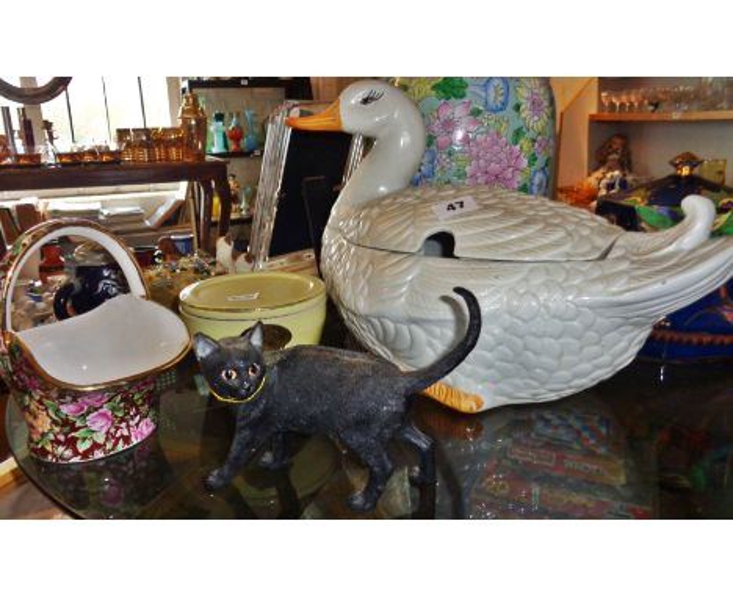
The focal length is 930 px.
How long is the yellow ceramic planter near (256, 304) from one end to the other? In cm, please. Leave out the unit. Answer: 12.7
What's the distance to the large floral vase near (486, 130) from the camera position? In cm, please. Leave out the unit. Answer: 93.8
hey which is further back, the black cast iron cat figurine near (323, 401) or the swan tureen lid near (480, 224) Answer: swan tureen lid
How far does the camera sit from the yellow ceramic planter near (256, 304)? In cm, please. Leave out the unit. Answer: 80.8
